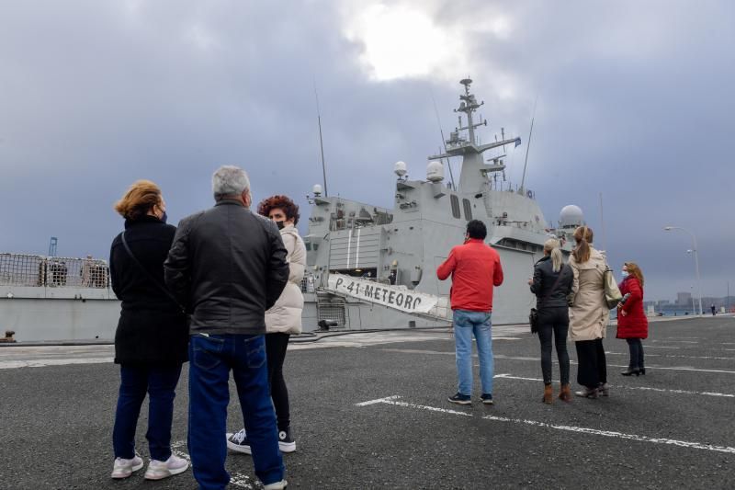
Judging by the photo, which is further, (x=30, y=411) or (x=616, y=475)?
(x=30, y=411)

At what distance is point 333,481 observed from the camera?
106 inches

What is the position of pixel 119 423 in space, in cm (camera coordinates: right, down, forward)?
(-137, 99, 282)

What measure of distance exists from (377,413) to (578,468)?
178 cm

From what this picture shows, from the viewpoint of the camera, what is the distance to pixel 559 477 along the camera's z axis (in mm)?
2734

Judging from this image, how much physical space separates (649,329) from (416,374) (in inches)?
625

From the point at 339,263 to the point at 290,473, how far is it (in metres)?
20.4

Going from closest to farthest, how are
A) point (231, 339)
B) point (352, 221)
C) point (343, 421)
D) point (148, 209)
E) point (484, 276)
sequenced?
point (231, 339) → point (148, 209) → point (343, 421) → point (484, 276) → point (352, 221)

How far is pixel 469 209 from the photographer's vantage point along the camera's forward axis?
24.2 meters

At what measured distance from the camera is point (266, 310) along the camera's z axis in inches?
113

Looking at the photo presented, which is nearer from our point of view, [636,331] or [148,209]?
[148,209]

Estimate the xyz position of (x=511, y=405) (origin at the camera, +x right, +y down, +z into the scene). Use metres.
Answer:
(1.32, 1.48, 4.68)

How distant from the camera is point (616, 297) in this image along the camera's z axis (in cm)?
517

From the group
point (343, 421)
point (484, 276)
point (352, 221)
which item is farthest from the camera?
point (352, 221)

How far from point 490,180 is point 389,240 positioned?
9.67 m

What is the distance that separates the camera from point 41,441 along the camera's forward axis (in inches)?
136

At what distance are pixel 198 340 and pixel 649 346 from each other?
11.9 m

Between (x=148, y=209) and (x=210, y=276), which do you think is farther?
(x=148, y=209)

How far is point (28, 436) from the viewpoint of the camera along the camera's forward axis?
3.59 meters

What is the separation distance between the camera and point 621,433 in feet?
12.1

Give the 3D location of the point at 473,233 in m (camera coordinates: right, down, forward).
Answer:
(1.05, -0.11, 5.05)

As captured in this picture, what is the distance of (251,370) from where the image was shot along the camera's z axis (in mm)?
2486

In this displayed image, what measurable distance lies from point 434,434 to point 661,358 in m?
7.18
